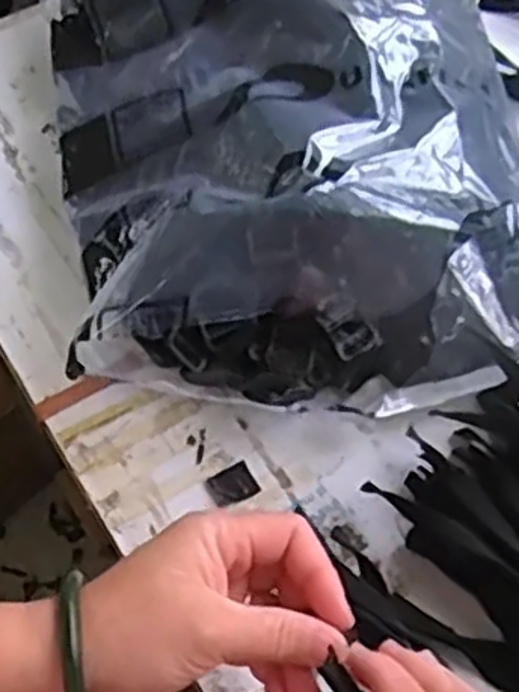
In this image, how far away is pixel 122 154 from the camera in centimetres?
52.0

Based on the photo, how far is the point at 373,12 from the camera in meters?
0.527

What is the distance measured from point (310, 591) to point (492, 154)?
0.852 ft

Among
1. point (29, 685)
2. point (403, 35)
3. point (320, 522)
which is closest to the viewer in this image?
point (29, 685)

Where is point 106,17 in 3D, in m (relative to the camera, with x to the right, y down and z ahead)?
(-0.092, -0.196, 0.569)

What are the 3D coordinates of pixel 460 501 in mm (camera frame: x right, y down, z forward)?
(98, 76, 440)

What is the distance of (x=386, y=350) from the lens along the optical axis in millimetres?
498

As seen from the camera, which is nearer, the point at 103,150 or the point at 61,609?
the point at 61,609

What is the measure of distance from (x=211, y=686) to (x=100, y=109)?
1.085 ft

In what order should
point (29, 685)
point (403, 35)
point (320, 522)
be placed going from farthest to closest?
point (403, 35) → point (320, 522) → point (29, 685)

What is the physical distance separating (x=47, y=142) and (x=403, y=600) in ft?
1.126

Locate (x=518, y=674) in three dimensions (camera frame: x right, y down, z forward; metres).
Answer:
(0.124, 0.157, 0.425)

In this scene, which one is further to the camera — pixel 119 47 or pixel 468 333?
pixel 119 47

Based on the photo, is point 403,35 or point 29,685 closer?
point 29,685

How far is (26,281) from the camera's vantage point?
52.5cm

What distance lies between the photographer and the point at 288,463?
0.477 m

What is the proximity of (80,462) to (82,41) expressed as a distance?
265mm

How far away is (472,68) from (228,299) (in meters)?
0.197

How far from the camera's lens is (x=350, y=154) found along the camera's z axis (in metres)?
0.463

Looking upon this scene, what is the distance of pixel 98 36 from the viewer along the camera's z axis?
1.858ft

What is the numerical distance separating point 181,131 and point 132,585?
0.880 feet

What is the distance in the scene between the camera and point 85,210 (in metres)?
0.518

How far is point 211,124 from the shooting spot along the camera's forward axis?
0.508 m
